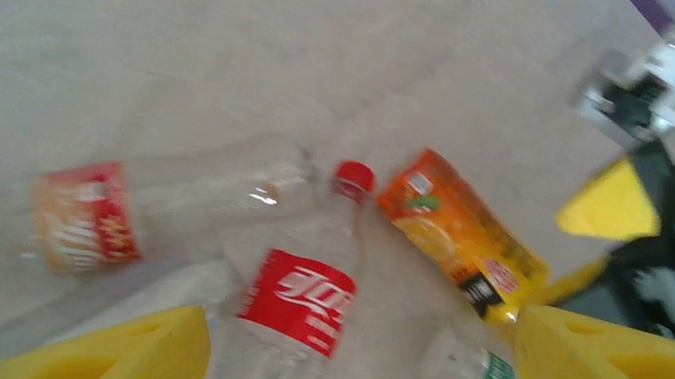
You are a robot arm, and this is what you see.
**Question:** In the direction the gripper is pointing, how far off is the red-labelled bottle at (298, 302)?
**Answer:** 12.1 centimeters

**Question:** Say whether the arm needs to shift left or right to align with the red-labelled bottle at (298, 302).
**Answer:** Left

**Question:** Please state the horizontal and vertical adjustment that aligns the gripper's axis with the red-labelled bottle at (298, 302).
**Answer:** Left: 3.3 centimeters, down: 10.7 centimeters

